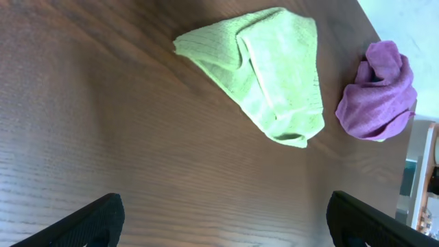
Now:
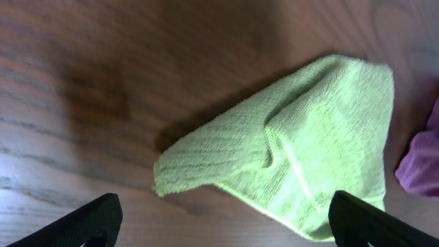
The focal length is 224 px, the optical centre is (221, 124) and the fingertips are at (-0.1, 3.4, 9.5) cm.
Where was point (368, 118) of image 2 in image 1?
[301, 44]
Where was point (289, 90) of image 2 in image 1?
[250, 19]
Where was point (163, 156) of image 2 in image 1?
[179, 36]
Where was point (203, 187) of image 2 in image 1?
[198, 74]
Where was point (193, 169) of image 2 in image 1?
[196, 44]
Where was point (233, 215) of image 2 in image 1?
[219, 103]
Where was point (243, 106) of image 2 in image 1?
[221, 23]
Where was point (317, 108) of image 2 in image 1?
[268, 28]
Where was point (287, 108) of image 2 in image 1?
[248, 27]
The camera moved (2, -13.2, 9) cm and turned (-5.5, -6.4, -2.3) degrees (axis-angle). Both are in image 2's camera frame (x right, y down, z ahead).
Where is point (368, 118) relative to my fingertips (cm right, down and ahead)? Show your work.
In image 1: (301, 44)
Lens distortion: small
With the camera's turn undone = (301, 44) rotated by (5.5, 6.4, 2.3) degrees = (339, 18)
Disparity in y = 18 - 118 = -100 px
Pixels from centre = 18 - 124 = -106 px
Depth = (focal length * move down - pixels from centre * move ahead) / disparity = (224 * (-13.2) - (-106) * 9) / (-100) = (-2956.8 - (-954)) / (-100) = -2002.8 / (-100) = 20.0 cm
Right of the camera ~ 13.3 cm
Down from the camera ~ -0.5 cm
From the fingertips = (right, down, depth) - fingertips = (13.3, -0.5, 20.0) - (-0.1, 3.4, 9.5) = (13.4, -3.9, 10.5) cm
Between the fingers? no
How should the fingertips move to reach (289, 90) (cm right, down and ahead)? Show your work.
In image 1: (250, 19)
Lens distortion: small
With the camera's turn undone = (250, 19) rotated by (5.5, 6.4, 2.3) degrees = (283, -9)
Disparity in y = -9 - 90 = -99 px
Pixels from centre = -9 - 124 = -133 px
Depth = (focal length * move down - pixels from centre * move ahead) / disparity = (224 * (-13.2) - (-133) * 9) / (-99) = (-2956.8 - (-1197)) / (-99) = -1759.8 / (-99) = 17.8 cm
Right of the camera = (x - centre x) * depth / focal length = (289 - 221) * 17.8 / 224 = 5.4 cm
Down from the camera = (y - centre y) * depth / focal length = (90 - 124) * 17.8 / 224 = -2.7 cm
From the fingertips = (right, down, depth) - fingertips = (5.4, -2.7, 17.8) - (-0.1, 3.4, 9.5) = (5.5, -6.1, 8.3) cm
Between the fingers? no
